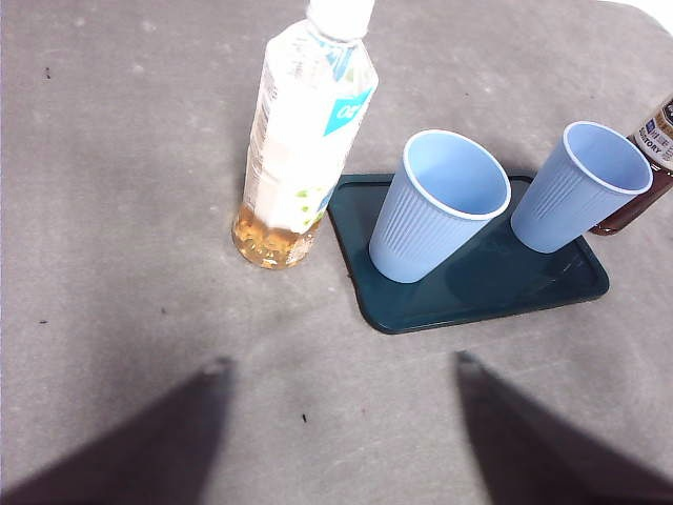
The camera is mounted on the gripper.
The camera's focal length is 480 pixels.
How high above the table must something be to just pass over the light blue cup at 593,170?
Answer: 4.3 inches
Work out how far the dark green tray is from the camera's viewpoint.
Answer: 17.2 inches
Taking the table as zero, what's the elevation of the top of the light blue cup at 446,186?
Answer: 4.4 inches
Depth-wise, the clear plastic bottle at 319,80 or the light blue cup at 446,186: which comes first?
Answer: The clear plastic bottle
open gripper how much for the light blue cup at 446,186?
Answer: 2.9 inches
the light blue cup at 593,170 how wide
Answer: 2.9 inches
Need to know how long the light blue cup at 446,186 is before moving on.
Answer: 4.6 inches
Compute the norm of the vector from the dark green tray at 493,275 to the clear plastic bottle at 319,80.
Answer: 10.5 inches
